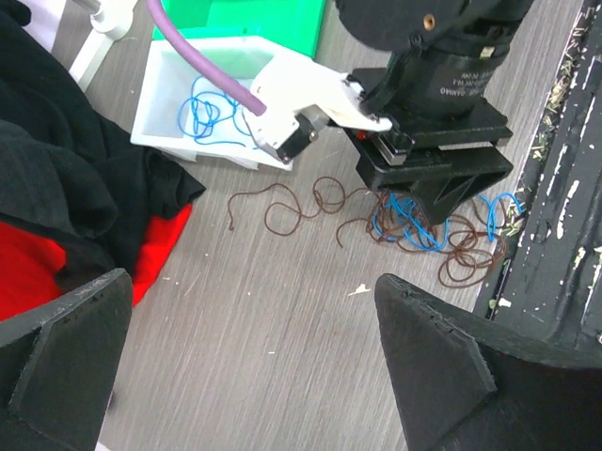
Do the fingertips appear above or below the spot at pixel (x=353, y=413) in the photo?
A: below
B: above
B
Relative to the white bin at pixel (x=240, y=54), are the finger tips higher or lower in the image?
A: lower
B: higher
A
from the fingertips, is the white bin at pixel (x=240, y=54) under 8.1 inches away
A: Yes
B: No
B
